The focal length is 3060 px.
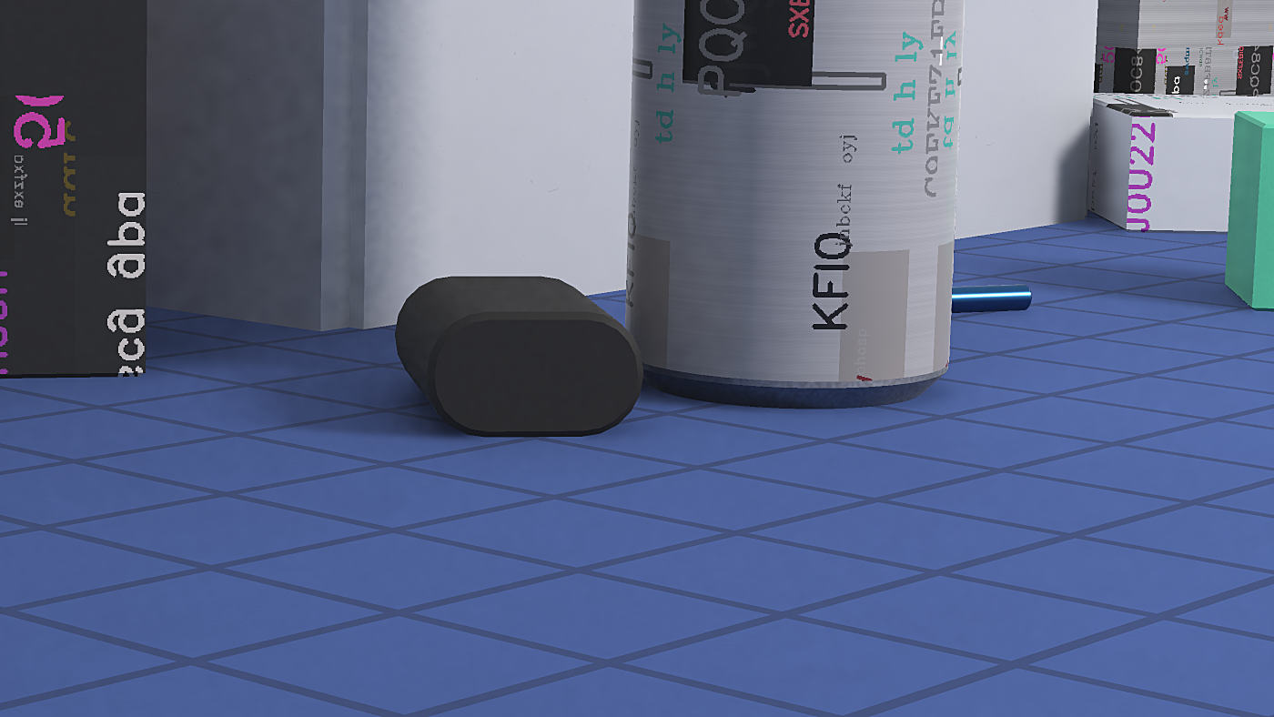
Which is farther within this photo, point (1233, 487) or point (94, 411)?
point (94, 411)

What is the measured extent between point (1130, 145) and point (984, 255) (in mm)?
71

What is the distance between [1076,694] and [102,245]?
22.3 cm

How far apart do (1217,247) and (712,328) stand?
270 millimetres

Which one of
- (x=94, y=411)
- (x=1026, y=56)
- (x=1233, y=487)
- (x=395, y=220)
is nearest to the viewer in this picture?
(x=1233, y=487)

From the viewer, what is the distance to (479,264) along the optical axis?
57.5cm

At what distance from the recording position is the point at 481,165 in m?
0.57

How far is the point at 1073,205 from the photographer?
764mm

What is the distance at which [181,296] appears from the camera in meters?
0.57

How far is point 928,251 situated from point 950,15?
0.122 feet

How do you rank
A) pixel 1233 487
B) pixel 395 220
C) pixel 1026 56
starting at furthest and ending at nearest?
1. pixel 1026 56
2. pixel 395 220
3. pixel 1233 487

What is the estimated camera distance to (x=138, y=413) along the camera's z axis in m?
0.46

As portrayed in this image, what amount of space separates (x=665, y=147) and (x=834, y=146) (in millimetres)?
28

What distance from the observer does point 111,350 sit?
0.49m

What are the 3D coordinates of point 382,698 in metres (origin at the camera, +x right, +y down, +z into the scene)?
(-0.025, 0.034, 0.305)

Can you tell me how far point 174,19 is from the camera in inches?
22.03

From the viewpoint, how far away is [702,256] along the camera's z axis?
476 mm

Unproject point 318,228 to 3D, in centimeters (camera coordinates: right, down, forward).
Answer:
(-5.7, -2.3, 54.4)

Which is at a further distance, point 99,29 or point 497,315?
point 99,29

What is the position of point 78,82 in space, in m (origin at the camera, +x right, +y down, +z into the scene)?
(-0.088, -0.044, 0.482)

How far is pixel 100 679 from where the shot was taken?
1.014 feet

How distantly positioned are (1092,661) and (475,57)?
268 millimetres
